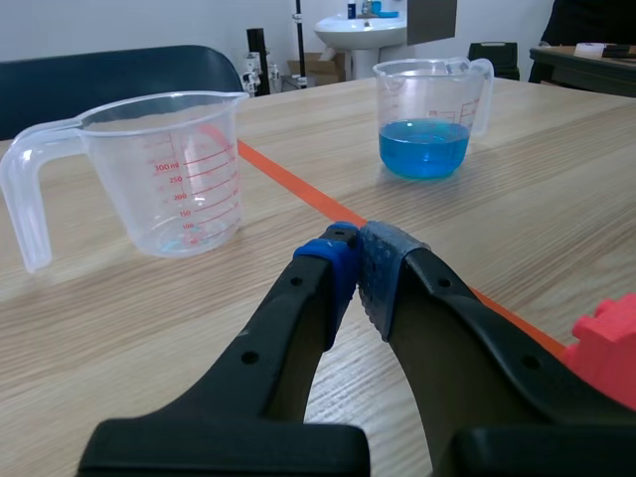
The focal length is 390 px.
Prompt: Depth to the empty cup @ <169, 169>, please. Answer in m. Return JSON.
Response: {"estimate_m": 0.206}

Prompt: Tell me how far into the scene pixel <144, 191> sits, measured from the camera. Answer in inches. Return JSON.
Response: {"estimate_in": 8.3}

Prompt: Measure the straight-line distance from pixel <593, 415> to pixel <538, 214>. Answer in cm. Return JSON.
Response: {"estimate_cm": 25.4}

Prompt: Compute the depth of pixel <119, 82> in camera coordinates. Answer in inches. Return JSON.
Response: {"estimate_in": 26.1}

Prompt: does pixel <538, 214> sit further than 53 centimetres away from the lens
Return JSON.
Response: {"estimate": false}

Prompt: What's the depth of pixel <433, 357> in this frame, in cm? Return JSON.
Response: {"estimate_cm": 10.0}

